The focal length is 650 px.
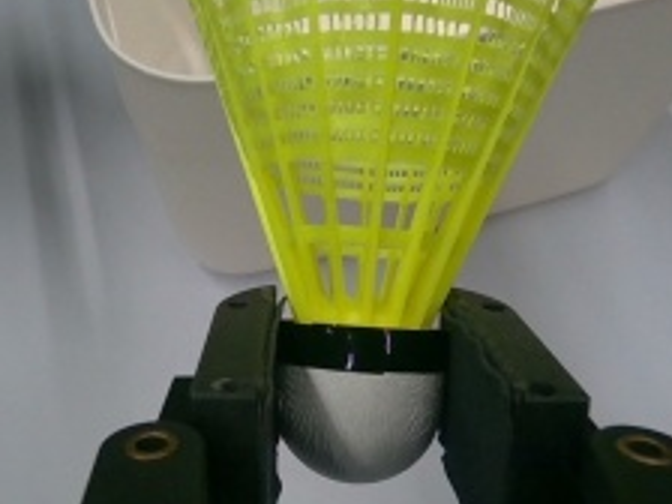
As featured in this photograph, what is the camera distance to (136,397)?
0.963ft

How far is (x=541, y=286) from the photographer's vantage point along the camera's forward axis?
338 mm

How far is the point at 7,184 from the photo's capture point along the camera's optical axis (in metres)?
0.34

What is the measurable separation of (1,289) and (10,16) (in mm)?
193

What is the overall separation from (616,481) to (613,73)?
22.9 cm

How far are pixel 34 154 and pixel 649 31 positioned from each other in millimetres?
302

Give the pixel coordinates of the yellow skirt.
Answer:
(394, 112)

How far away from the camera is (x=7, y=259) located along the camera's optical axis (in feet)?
1.06

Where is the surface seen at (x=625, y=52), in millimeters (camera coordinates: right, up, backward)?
(106, 73, -250)

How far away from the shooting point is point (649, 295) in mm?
340

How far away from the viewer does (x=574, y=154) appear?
0.31 metres

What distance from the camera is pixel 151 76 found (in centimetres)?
19.5

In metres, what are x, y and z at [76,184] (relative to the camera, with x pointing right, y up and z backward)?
(-0.141, 0.037, -0.348)

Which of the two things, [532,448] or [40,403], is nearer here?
[532,448]

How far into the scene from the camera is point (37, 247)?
0.33 m

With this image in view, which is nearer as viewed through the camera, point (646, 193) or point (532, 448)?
point (532, 448)

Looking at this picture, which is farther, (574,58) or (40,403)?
(40,403)

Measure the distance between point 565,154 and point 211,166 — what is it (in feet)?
0.55
